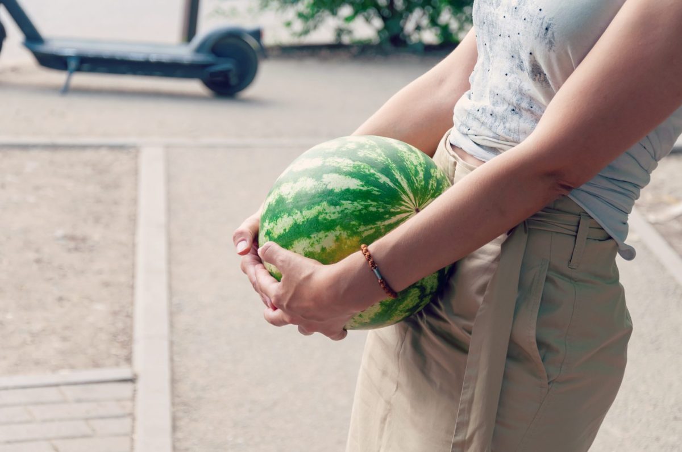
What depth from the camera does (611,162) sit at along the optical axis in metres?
1.50

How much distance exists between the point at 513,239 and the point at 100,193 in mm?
4764

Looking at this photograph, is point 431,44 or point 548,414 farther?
point 431,44

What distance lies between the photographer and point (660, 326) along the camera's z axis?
4.44 metres

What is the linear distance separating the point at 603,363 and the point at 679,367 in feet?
9.03

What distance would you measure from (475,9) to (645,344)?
3.09 metres

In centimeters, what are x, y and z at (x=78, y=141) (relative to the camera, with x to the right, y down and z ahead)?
(-225, -72, 678)

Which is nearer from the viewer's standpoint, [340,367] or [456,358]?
[456,358]

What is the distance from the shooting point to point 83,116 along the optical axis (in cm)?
751

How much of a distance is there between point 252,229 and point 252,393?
2.01 m

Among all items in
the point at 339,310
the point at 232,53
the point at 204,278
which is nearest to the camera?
the point at 339,310

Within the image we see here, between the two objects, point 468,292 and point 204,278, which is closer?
point 468,292

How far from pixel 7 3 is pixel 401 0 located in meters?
5.17

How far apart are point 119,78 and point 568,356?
27.8ft

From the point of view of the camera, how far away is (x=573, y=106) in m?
1.38

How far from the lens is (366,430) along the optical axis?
191cm

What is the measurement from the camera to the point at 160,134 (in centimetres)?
718

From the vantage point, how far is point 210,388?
3.74 m

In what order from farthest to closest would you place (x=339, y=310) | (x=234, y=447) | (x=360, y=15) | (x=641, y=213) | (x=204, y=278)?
(x=360, y=15) → (x=641, y=213) → (x=204, y=278) → (x=234, y=447) → (x=339, y=310)

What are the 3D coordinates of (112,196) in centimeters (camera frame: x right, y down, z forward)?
(-167, -21, 579)

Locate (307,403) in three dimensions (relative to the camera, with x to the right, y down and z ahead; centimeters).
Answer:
(-15, 83, 369)

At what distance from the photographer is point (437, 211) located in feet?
4.89

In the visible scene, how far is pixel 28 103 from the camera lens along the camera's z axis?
781 centimetres
